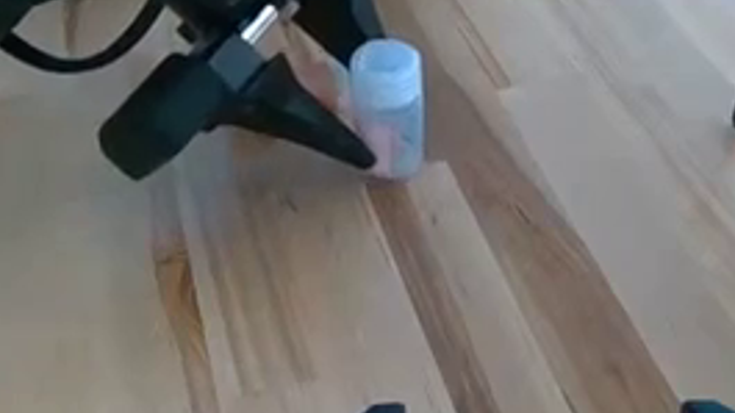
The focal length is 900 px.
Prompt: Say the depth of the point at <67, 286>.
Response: Estimated at 40.8 cm.

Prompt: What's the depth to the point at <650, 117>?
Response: Somewhere near 48.2 cm.

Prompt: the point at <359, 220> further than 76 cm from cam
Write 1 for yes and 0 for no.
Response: 0

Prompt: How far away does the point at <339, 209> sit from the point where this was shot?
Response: It's roughly 43.8 cm from the lens.

